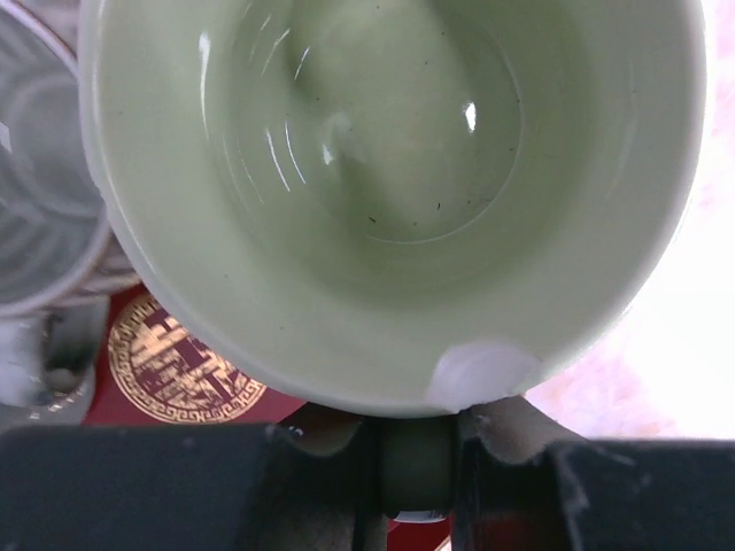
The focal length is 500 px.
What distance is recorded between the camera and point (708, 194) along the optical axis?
0.763ft

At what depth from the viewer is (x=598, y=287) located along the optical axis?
8.8cm

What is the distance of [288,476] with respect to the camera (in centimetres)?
4.5

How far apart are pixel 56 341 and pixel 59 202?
0.056 m

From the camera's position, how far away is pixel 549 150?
120 mm

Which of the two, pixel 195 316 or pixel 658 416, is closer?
pixel 195 316

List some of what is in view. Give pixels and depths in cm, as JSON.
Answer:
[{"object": "dark red tray", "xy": [115, 396], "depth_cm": 23.7}, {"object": "pale green cup", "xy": [385, 172], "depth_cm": 15.1}]

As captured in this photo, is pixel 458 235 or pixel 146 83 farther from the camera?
pixel 458 235

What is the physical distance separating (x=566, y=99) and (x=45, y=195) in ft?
0.640

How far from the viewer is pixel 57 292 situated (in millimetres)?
146

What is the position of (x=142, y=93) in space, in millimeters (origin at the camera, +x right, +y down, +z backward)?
(-40, -33, -94)

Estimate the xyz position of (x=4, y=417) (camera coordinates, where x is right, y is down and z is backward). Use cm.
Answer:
(-11.4, 4.5, -16.9)

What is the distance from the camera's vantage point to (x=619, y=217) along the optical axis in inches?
3.56

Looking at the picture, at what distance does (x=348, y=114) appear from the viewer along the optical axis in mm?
147

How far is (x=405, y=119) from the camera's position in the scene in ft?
0.482

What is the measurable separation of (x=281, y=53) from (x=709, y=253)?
9.17 inches

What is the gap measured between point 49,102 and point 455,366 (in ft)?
0.611

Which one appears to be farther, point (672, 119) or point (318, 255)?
point (318, 255)
